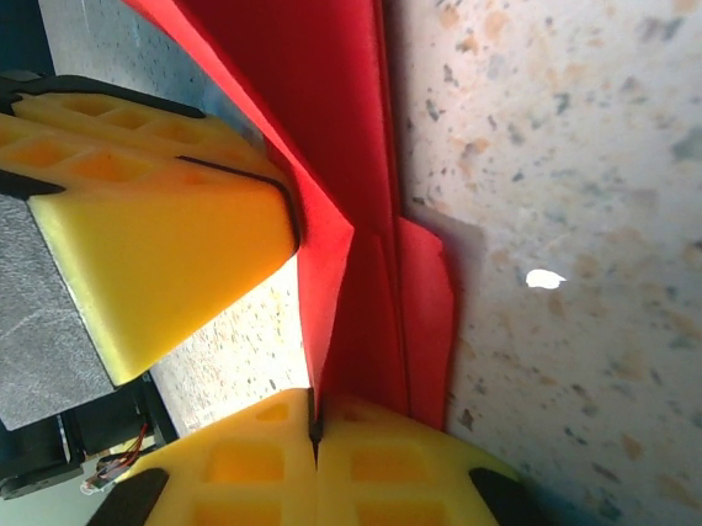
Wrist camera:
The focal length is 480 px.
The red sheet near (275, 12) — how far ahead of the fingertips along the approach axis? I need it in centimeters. The red sheet near (275, 12) is 1.3 centimeters ahead.
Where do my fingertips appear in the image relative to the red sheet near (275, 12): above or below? In the image, the fingertips are below the red sheet near (275, 12).
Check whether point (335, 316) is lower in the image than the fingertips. Nope.
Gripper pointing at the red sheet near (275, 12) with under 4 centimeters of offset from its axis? nope
